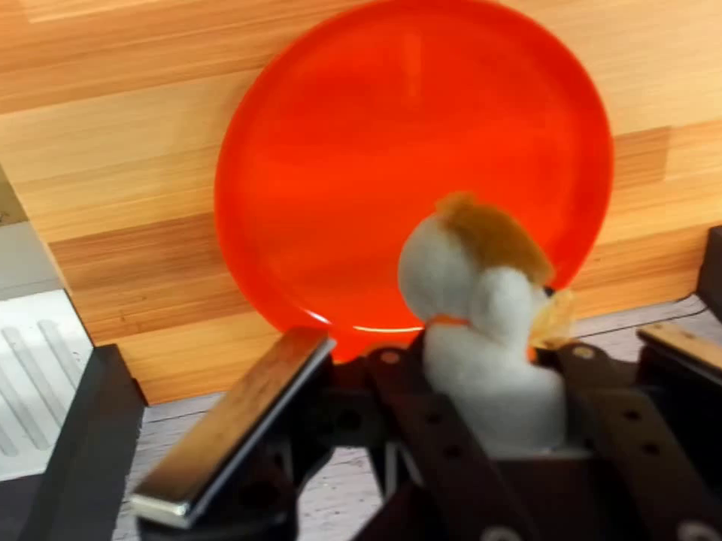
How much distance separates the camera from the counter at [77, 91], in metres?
0.230 metres

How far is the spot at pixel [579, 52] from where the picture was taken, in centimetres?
24.1 centimetres

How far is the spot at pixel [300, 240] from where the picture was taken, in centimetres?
27.3 centimetres

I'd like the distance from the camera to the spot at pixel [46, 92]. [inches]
9.0 inches

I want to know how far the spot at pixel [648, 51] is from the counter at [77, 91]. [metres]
0.245 metres

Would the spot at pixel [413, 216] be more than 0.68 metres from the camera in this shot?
no

